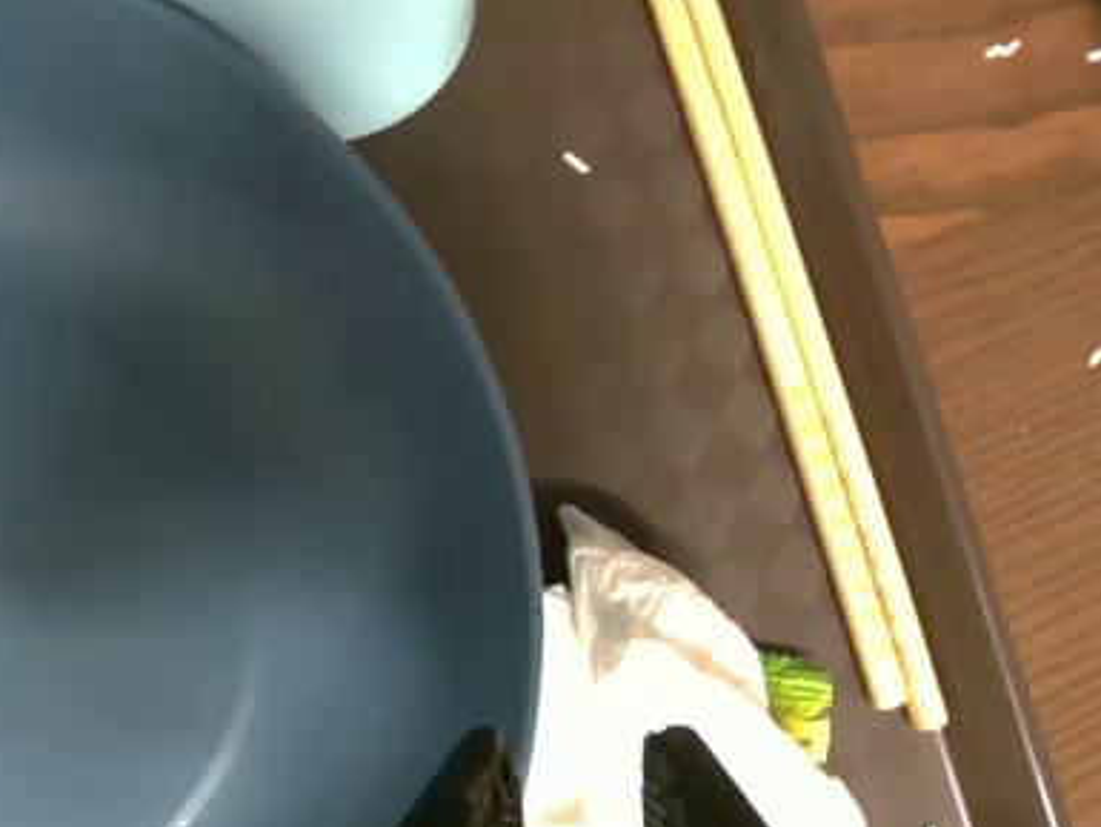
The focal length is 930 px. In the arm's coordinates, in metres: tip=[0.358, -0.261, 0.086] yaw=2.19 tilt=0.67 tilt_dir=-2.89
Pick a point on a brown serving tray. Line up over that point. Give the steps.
Brown serving tray: pixel (584, 256)
Going straight down, the gripper lands at: (480, 710)
Error right in the image: about 0.025 m
Error up in the image: about 0.088 m
Image right, in the arm's axes = (cos(yaw), sin(yaw)) = (cos(2.19), sin(2.19)) = (-0.580, 0.814)
Image up, in the arm's axes = (-sin(yaw), cos(yaw)) = (-0.814, -0.580)
Move = error right * image right + error up * image up = 0.025 * (-0.580, 0.814) + 0.088 * (-0.814, -0.580) = (-0.086, -0.031) m
New position = tip + move = (0.358, -0.261) + (-0.086, -0.031) = (0.272, -0.292) m
Length of the move = sqrt((-0.086)^2 + (-0.031)^2) = 0.091 m
Lined up before the move (within 0.02 m)? 0.091 >= 0.02, so no
